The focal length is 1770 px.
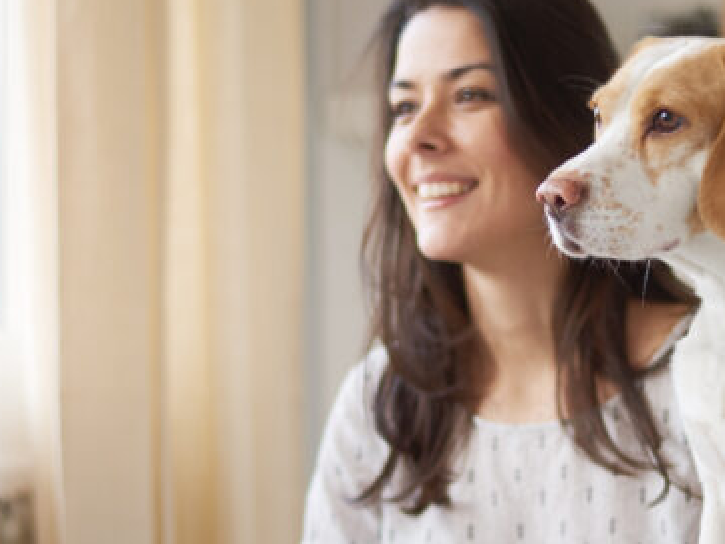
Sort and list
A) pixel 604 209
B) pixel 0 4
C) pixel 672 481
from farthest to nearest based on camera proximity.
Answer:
pixel 0 4 → pixel 672 481 → pixel 604 209

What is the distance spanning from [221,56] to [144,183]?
0.76 feet

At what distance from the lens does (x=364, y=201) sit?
2634 millimetres

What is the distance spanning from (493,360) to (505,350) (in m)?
0.02

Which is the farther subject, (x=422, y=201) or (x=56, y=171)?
(x=56, y=171)

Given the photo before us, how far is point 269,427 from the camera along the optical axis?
233cm

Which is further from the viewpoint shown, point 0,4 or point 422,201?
point 0,4

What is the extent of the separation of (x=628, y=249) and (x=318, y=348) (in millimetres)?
1707

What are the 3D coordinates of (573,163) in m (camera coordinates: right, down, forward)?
(0.12, -0.06, 1.01)

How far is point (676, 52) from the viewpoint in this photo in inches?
40.7

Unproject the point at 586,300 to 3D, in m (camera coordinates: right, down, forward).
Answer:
(0.20, 0.03, 1.59)

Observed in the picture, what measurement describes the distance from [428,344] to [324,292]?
3.28 feet

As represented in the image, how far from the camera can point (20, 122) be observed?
214 centimetres

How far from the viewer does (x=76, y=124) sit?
2120 mm

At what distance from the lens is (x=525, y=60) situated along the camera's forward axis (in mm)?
1595

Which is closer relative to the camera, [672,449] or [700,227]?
[700,227]

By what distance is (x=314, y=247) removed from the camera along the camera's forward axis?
105 inches

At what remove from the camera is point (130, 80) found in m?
2.17

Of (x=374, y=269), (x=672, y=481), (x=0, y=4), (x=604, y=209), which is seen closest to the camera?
(x=604, y=209)

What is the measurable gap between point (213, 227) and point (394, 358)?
68 cm

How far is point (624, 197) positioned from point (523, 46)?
25.1 inches

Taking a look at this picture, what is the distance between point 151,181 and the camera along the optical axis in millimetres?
2260

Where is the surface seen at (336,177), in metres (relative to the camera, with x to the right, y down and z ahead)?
(-0.04, -0.14, 2.64)
